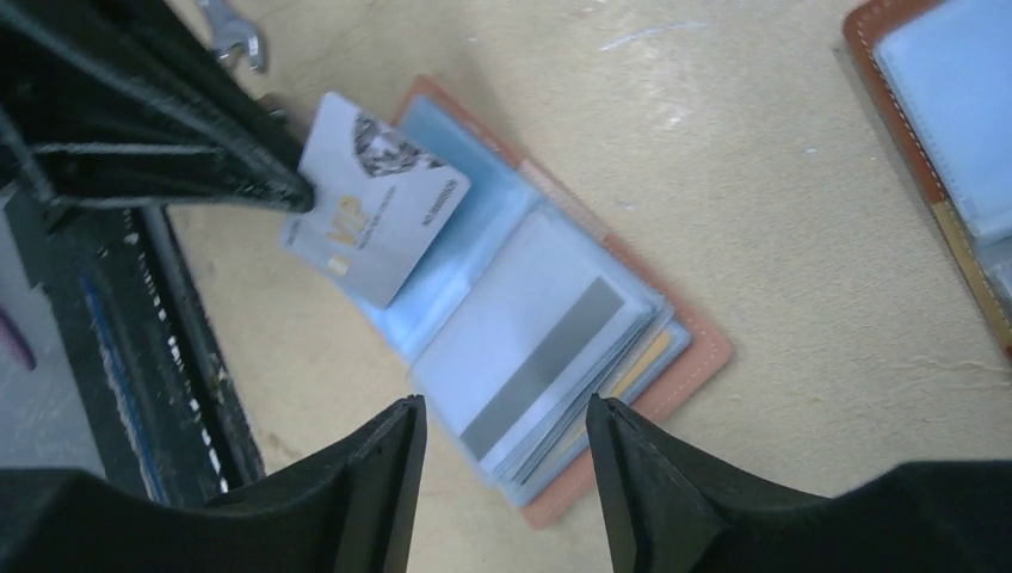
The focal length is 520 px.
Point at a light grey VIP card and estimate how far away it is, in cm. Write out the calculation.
Position in the image: (392, 191)
Edges: (300, 163), (428, 247)
Span in pixels = √((428 − 300)² + (247 − 163)²) = 153 px
Real span ≈ 5.4 cm
Depth = focal length × real span ÷ span in pixels = 520 × 5.4 ÷ 153 = 18.4 cm
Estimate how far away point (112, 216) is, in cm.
32.1
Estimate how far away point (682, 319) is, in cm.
17.8
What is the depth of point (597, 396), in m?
0.148
